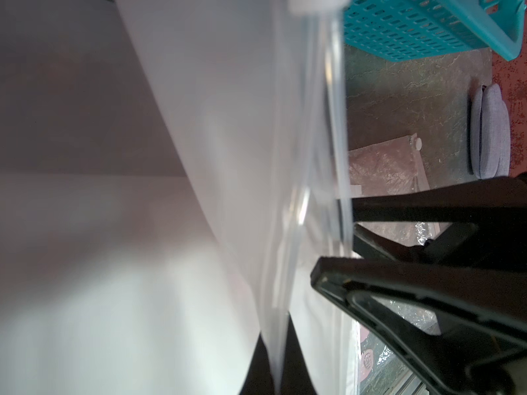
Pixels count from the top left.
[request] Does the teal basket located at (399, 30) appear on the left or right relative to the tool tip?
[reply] The teal basket located at (399, 30)? right.
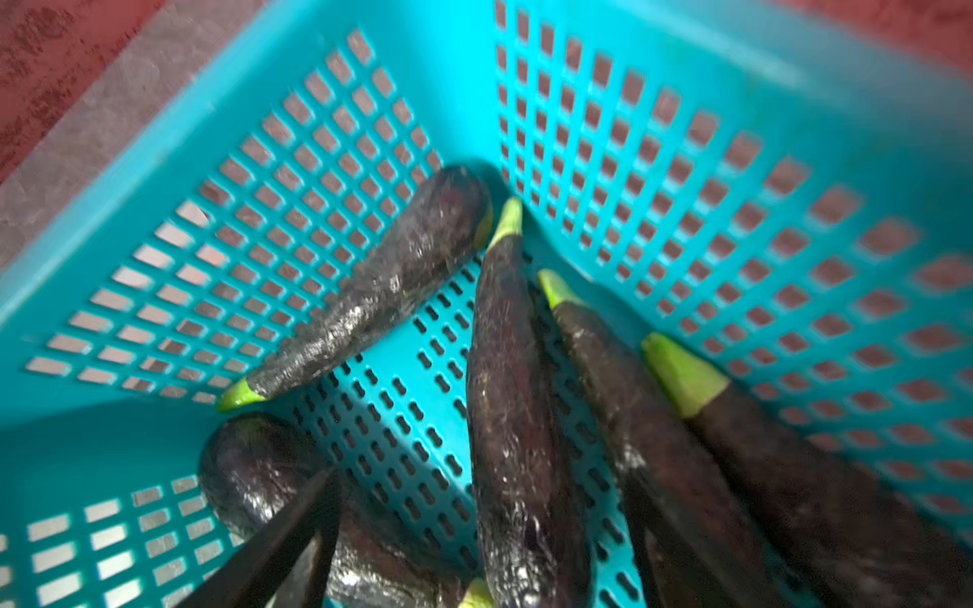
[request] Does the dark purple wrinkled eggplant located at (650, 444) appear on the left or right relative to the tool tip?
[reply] The dark purple wrinkled eggplant located at (650, 444)? right.
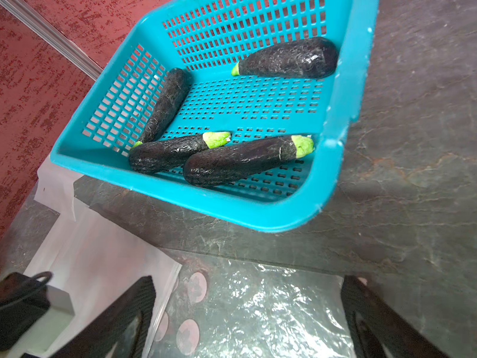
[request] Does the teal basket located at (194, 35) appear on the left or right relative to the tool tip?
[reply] The teal basket located at (194, 35)? left.
